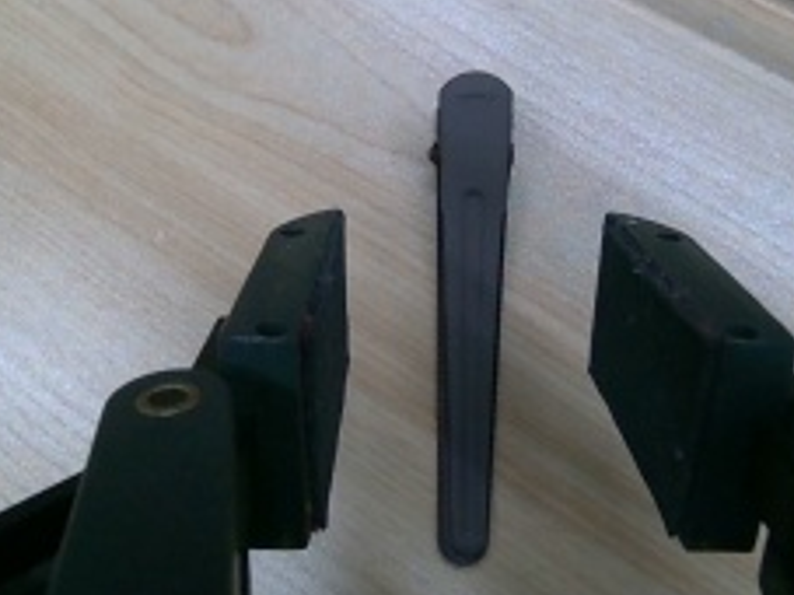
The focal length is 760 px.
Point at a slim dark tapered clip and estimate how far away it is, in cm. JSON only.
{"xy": [470, 152], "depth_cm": 12.7}
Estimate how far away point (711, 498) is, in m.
0.076
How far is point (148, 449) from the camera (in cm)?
6.2
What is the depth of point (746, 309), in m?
0.076
